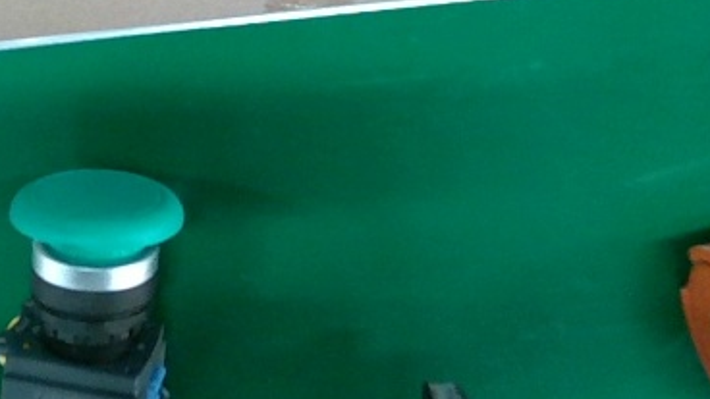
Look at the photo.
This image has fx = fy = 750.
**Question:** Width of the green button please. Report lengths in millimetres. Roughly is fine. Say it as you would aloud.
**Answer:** thirty-nine millimetres

